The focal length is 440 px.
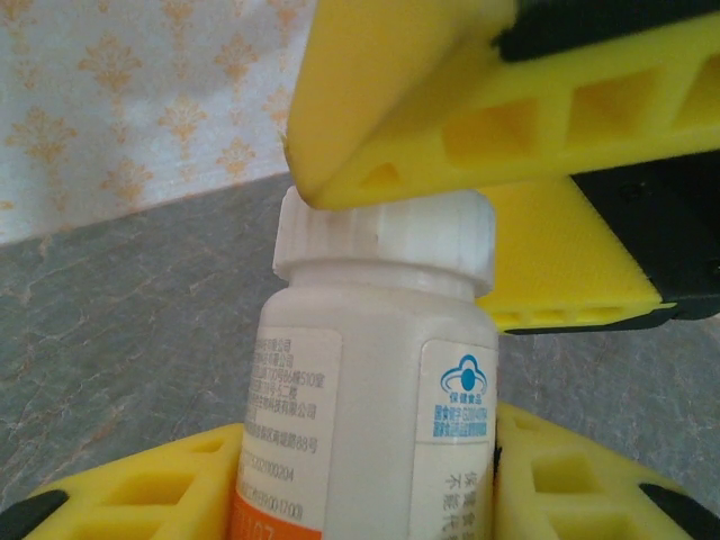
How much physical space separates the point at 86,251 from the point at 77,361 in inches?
5.86

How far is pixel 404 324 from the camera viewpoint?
0.219ft

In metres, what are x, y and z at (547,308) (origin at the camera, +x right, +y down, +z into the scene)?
(0.047, 0.009, 0.107)

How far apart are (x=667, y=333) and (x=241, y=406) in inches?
19.26

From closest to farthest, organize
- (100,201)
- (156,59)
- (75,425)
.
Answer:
(75,425)
(156,59)
(100,201)

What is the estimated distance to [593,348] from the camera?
1.537ft

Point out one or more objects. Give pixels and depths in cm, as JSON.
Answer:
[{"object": "labelled bottle", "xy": [371, 393], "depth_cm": 6.5}]

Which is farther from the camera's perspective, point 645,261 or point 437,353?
point 645,261

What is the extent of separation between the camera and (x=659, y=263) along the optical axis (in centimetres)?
10.1

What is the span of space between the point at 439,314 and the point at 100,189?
20.08 inches

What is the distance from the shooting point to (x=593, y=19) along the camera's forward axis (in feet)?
0.121

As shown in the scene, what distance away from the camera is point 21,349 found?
340 millimetres

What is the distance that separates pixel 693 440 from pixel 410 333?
0.460 meters

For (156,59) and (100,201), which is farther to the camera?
(100,201)

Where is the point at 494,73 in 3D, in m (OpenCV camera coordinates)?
(0.013, -0.018, 0.041)

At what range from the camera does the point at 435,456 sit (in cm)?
6.5

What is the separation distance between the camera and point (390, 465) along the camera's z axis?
0.063 m

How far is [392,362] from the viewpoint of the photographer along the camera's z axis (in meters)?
0.066
